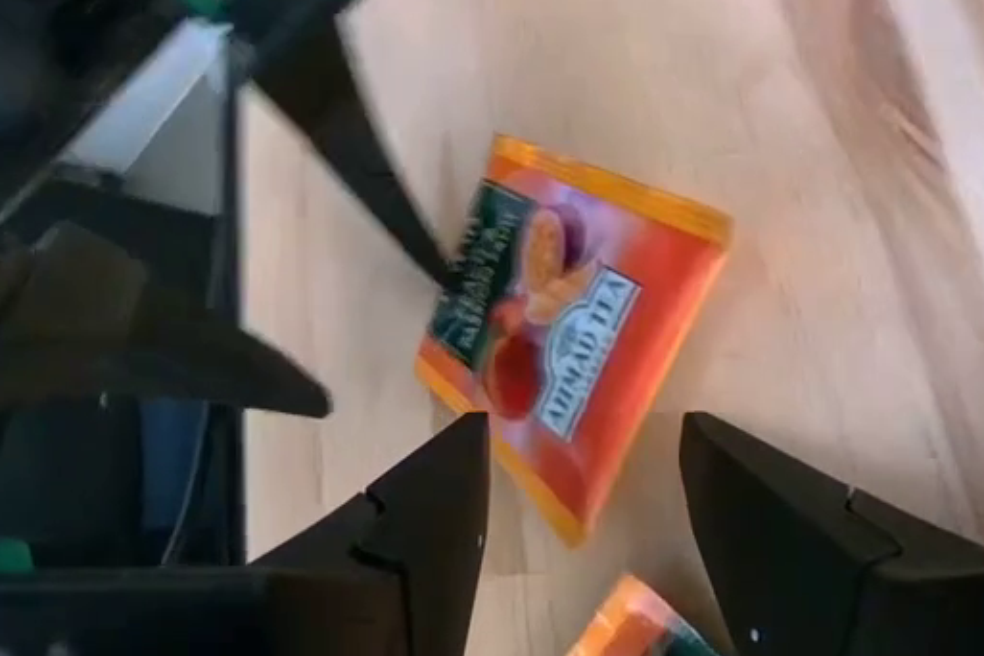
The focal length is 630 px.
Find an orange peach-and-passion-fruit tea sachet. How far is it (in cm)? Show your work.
Position in the image: (591, 254)
Edges: (511, 473), (617, 177)
Span in pixels = √((617 - 511)² + (473 - 177)²) = 314 px
Real span ≈ 5.8 cm
Depth = focal length · real span / span in pixels = 630 · 5.8 / 314 = 11.6 cm
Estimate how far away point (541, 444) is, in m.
0.113
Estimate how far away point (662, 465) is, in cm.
10.5
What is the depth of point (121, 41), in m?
0.107
